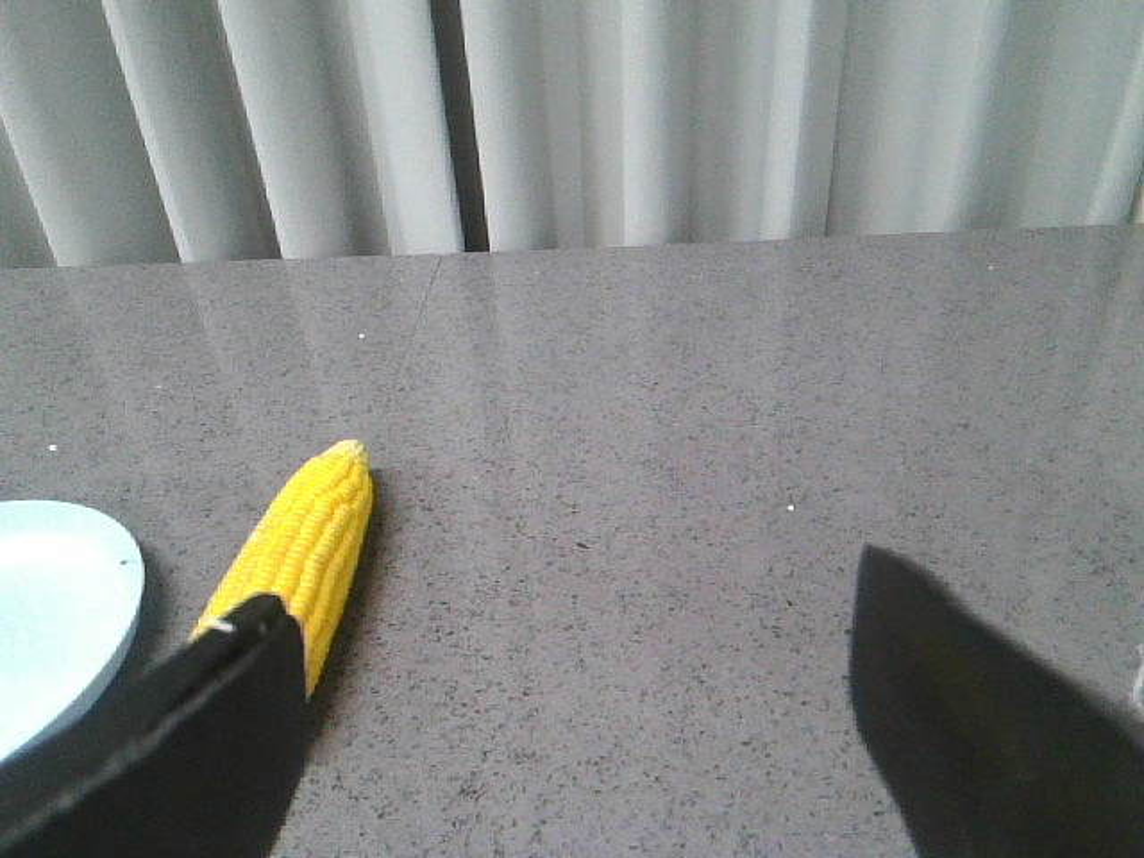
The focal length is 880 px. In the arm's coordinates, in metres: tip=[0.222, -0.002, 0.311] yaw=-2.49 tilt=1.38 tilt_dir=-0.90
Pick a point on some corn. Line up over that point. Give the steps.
Corn: pixel (299, 555)
Where the gripper would land: below the image
Error right in the image ≈ -0.130 m
Error up in the image ≈ 0.199 m
Image right, in the arm's axes = (cos(yaw), sin(yaw)) = (cos(-2.49), sin(-2.49)) = (-0.795, -0.606)
Image up, in the arm's axes = (-sin(yaw), cos(yaw)) = (0.606, -0.795)
Move = error right · image right + error up · image up = -0.130 · (-0.795, -0.606) + 0.199 · (0.606, -0.795) = (0.224, -0.079) m
Target = tip + move = (0.222, -0.002) + (0.224, -0.079) = (0.446, -0.081) m
Length of the move = √(0.224² + (-0.079)²) = 0.238 m
Lined up before the move (within 0.02 m)? 0.238 ≥ 0.02, so no
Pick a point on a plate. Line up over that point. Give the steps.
Plate: pixel (68, 558)
Where the gripper would land: below the image
Error right in the image ≈ -0.263 m
Error up in the image ≈ 0.245 m
Image right, in the arm's axes = (cos(yaw), sin(yaw)) = (cos(-2.49), sin(-2.49)) = (-0.795, -0.606)
Image up, in the arm's axes = (-sin(yaw), cos(yaw)) = (0.606, -0.795)
Move = error right · image right + error up · image up = -0.263 · (-0.795, -0.606) + 0.245 · (0.606, -0.795) = (0.358, -0.035) m
Target = tip + move = (0.222, -0.002) + (0.358, -0.035) = (0.580, -0.037) m
Length of the move = √(0.358² + (-0.035)²) = 0.360 m
Lined up before the move (within 0.02 m)? 0.360 ≥ 0.02, so no
